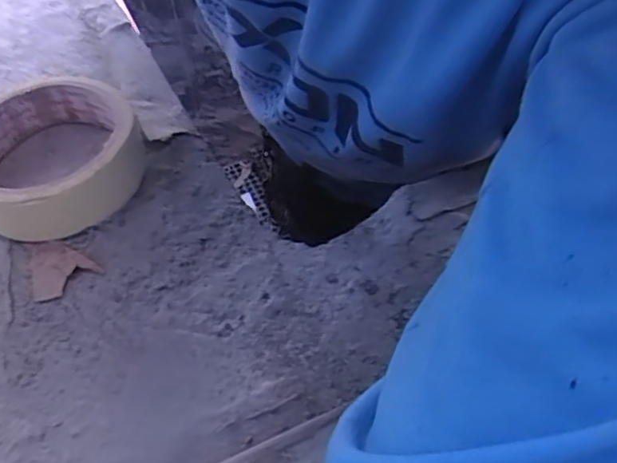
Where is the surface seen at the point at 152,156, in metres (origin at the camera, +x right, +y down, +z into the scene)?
(-0.077, -0.037, 0.292)

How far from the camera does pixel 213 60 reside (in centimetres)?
159.3

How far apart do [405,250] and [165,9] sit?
4.315 feet

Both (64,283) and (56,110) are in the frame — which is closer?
(64,283)

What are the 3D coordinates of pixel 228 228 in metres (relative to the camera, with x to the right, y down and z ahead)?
(-0.036, -0.001, 0.270)

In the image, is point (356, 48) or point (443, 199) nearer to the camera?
point (356, 48)

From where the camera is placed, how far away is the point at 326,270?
0.253m

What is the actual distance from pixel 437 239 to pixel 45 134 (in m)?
0.210

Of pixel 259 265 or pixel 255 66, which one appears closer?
pixel 259 265

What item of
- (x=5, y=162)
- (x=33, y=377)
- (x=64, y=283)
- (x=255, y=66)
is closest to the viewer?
(x=33, y=377)

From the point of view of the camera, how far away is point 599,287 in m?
0.118

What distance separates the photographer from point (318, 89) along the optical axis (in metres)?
0.277

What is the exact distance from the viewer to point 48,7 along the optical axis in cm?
40.4

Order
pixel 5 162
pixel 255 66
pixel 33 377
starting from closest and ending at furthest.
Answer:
pixel 33 377
pixel 5 162
pixel 255 66

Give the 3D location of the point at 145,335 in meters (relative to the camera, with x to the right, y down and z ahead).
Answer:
(-0.064, 0.041, 0.232)

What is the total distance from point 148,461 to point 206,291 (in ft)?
0.234

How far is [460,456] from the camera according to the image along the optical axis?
0.118 m

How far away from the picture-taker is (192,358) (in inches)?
8.84

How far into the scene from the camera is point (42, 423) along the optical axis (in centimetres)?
20.9

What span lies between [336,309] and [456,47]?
0.353ft

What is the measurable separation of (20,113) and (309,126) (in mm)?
151

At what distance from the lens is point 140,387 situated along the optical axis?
0.712 feet

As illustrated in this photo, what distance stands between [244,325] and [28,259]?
0.102 metres
